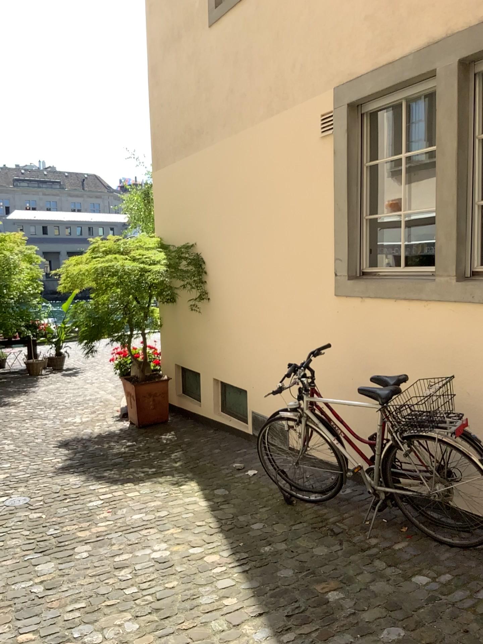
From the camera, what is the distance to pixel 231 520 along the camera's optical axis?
3.55m

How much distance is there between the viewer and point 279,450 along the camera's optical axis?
4.62 m

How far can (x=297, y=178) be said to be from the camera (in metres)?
4.47

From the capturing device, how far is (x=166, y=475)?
14.8 ft

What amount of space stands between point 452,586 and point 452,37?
9.69 ft

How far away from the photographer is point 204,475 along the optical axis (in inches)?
177

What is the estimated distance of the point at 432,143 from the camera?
350 centimetres

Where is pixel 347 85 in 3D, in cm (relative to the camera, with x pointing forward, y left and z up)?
(382, -74, 167)

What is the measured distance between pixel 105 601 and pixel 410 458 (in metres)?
2.01

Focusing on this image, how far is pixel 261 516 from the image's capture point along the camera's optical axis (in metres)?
3.61

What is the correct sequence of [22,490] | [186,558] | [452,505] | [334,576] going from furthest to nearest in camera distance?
[22,490]
[452,505]
[186,558]
[334,576]

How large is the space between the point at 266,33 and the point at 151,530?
4111mm

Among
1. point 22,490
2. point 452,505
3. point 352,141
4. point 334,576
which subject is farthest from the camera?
point 22,490

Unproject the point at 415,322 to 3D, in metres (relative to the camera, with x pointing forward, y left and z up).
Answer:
(3.50, -1.13, -0.01)

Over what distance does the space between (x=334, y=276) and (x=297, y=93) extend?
1.57 metres

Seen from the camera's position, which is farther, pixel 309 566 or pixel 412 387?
pixel 412 387

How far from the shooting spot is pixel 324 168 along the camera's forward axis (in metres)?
4.25

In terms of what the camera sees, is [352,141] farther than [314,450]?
No

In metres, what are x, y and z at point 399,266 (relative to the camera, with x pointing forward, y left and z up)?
(4.19, -1.23, 0.42)

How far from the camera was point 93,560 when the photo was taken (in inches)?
122

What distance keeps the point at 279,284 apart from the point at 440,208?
1.80 metres

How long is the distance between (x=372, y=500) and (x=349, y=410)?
0.75 m

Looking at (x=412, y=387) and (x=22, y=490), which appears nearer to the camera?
(x=412, y=387)
